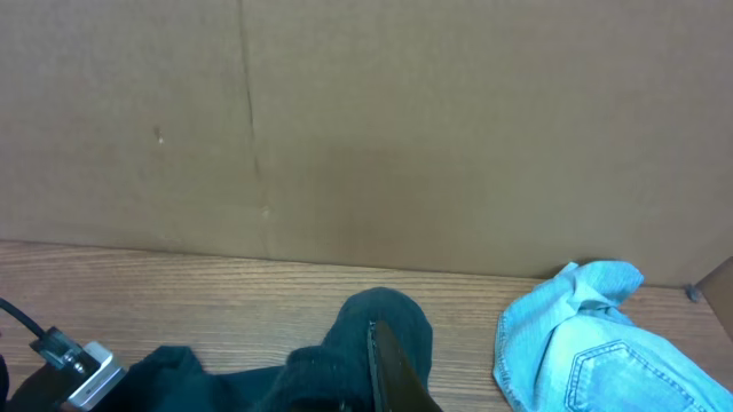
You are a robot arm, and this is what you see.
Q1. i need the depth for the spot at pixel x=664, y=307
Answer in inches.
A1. I'd say 21.4in.

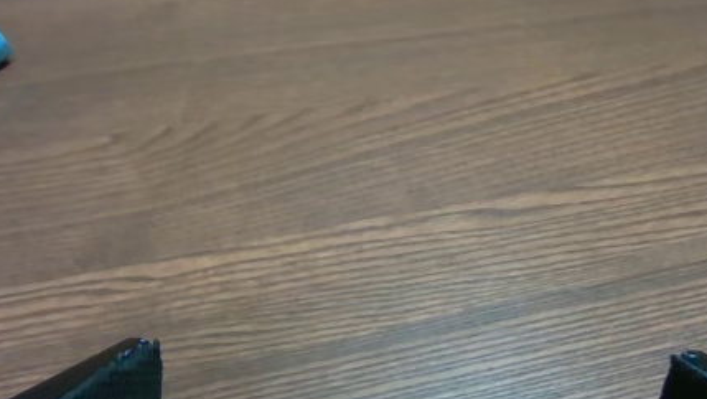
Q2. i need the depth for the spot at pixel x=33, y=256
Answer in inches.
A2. I'd say 12.3in.

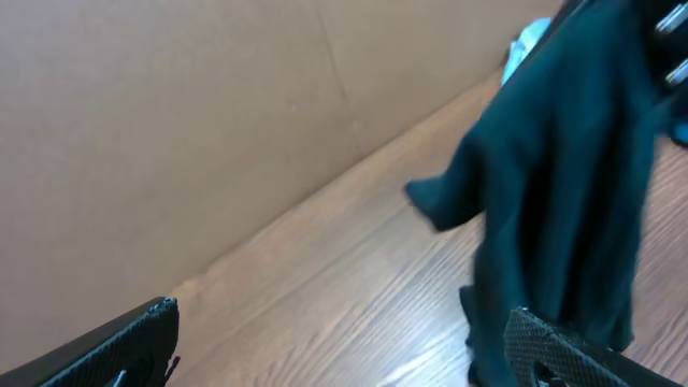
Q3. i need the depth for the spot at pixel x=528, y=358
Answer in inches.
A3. I'd say 3.4in.

